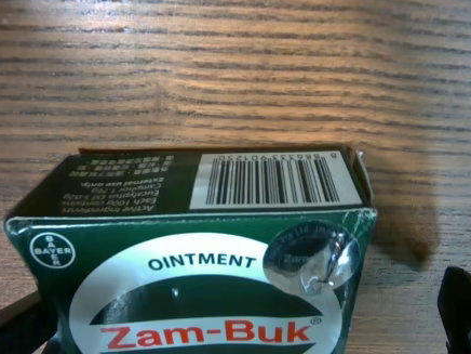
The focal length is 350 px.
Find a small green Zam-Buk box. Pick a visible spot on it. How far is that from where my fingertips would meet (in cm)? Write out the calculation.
Where the fingertips would meet: at (270, 284), depth ≈ 9.5 cm
Small green Zam-Buk box: at (191, 247), depth ≈ 6.2 cm
Forward = object depth - fingertip depth = 6.2 - 9.5 = -3.3 cm
Right of the fingertips ≈ -1.4 cm
Down from the fingertips ≈ -1.8 cm
Total distance = √(forward² + right² + down²) = √((-3.3)² + (-1.4)² + (-1.8)²) = 4.0 cm
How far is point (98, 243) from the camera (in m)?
0.061
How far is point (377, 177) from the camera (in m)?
0.088
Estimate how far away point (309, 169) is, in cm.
7.3
